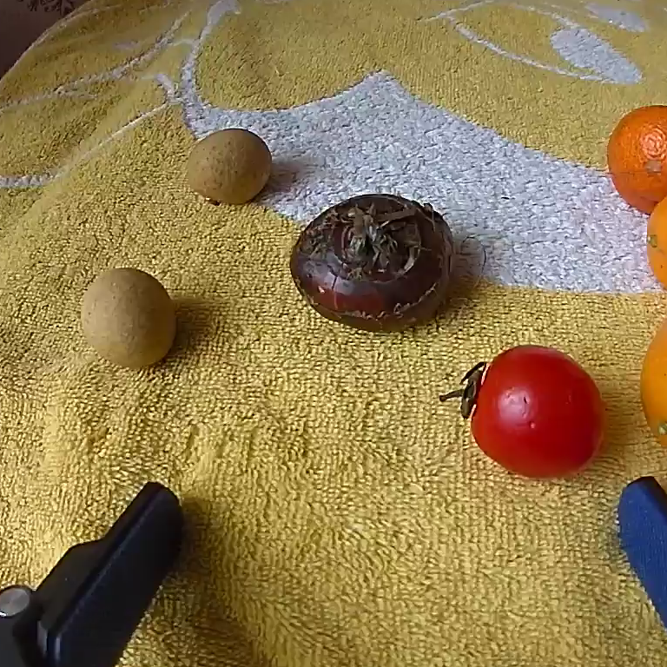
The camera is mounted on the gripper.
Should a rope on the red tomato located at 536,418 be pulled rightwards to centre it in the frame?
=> no
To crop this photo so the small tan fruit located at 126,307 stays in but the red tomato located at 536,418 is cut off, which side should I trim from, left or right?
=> right
